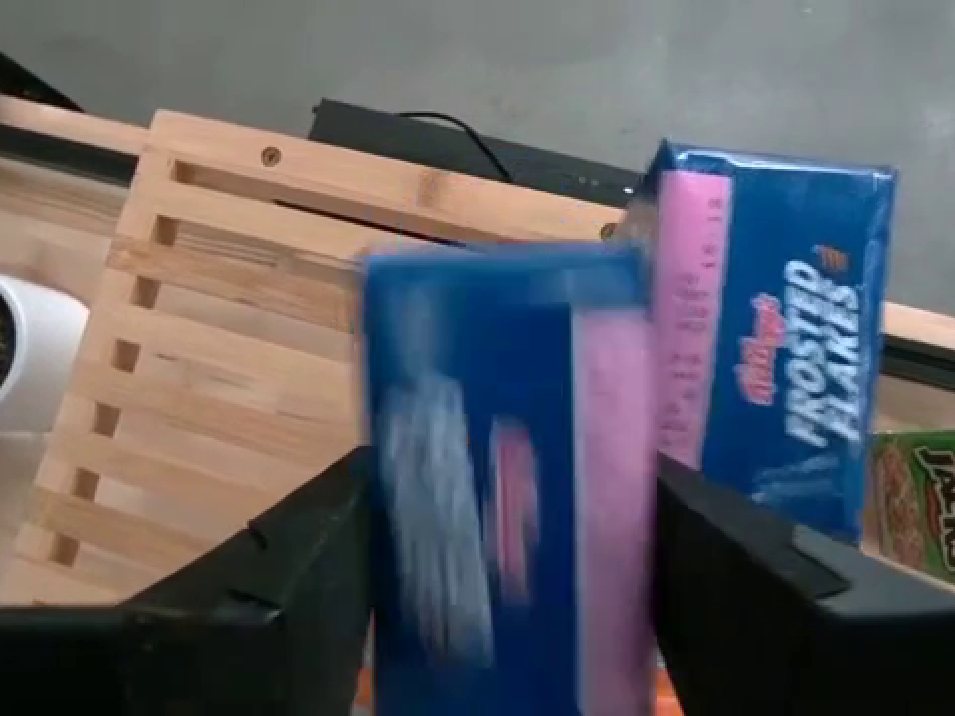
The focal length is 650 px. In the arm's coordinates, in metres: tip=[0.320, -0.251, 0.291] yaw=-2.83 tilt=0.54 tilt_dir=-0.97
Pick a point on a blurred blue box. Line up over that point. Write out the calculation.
Blurred blue box: at (506, 478)
Spot straight below the gripper: (507, 467)
Offset right in the picture: about 0.002 m
Offset up in the picture: about -0.002 m
Picture right, in the arm's axes = (cos(yaw), sin(yaw)) = (cos(-2.83), sin(-2.83)) = (-0.952, -0.307)
Picture up, in the arm's axes = (-sin(yaw), cos(yaw)) = (0.307, -0.952)
Move = offset right * picture right + offset up * picture up = 0.002 * (-0.952, -0.307) + (-0.002) * (0.307, -0.952) = (-0.003, 0.001) m
New position = tip + move = (0.320, -0.251) + (-0.003, 0.001) = (0.317, -0.250) m
Distance to move = sqrt((-0.003)^2 + 0.001^2) = 0.003 m
Lined up to begin with (within 0.02 m)? 0.003 < 0.02, so yes
